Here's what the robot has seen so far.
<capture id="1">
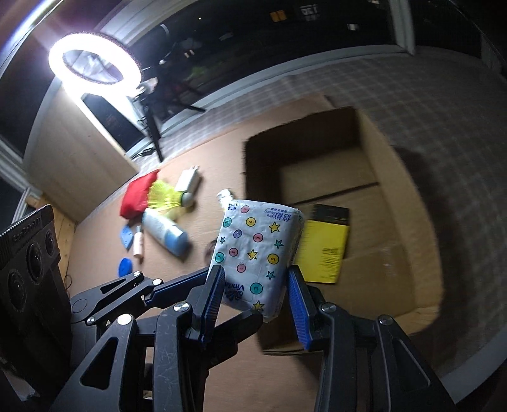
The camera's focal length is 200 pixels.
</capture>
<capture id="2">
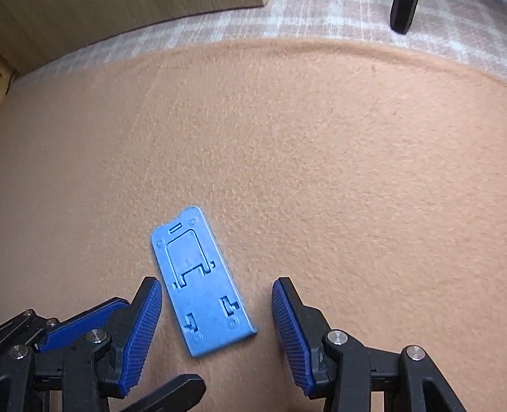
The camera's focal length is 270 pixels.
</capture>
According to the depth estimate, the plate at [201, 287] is 13.2 centimetres from the camera.
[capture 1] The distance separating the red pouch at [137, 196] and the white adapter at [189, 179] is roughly 13.8 centimetres.
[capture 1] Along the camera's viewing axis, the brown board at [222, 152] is 36.2 centimetres out.
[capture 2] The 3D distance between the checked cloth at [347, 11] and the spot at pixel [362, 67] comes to 6.6 centimetres.
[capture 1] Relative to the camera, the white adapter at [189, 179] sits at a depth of 33.5 centimetres.
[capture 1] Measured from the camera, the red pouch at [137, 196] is 36.0 centimetres away.
